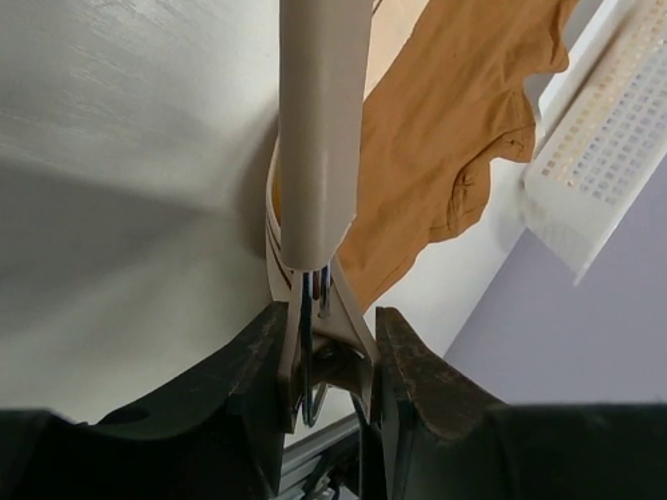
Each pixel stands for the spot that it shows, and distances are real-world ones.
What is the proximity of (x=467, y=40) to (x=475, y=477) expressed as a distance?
0.248 m

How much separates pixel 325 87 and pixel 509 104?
0.914 ft

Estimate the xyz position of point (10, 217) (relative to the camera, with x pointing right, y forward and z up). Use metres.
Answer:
(-0.072, 0.119, 0.007)

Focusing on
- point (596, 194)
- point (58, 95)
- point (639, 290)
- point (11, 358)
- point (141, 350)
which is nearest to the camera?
point (58, 95)

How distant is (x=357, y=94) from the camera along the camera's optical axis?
0.362 feet

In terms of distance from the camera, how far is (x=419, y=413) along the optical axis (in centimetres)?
7.1

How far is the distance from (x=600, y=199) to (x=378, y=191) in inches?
12.63

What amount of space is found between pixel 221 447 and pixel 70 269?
9.4cm

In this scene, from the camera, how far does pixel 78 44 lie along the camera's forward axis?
0.110 metres

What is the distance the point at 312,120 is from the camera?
3.69 inches

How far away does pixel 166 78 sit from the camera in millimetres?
132

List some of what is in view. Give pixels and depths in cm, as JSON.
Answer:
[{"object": "wooden clip", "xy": [354, 326], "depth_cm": 13.2}]

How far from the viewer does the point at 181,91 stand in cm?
13.8

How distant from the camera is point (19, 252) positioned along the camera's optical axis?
12.6cm

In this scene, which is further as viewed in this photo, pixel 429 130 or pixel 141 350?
pixel 429 130

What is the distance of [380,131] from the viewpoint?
0.231 metres

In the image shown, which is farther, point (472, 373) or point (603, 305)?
point (472, 373)

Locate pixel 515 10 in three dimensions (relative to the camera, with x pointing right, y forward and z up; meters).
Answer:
(0.096, 0.271, 0.126)
